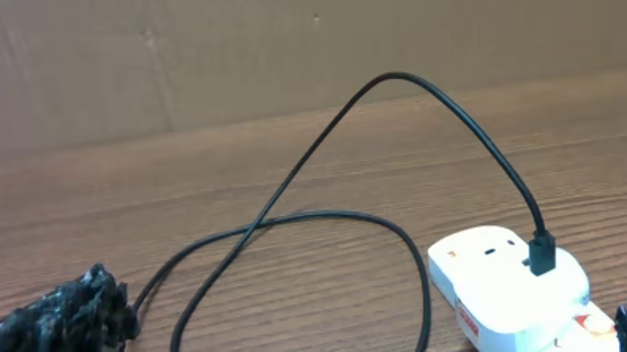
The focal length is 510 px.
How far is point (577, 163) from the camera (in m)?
0.46
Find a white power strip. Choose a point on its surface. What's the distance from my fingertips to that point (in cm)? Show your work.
Where the fingertips would meet: pixel (382, 299), depth ≈ 9.5 cm
White power strip: pixel (534, 325), depth ≈ 25.3 cm
Forward = object depth - fingertip depth = 25.3 - 9.5 = 15.8 cm
Right of the fingertips ≈ 7.5 cm
Down from the fingertips ≈ 7.1 cm
Distance = √(forward² + right² + down²) = √(15.8² + 7.5² + 7.1²) = 18.9 cm
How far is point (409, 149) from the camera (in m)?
0.52
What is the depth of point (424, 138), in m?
0.54
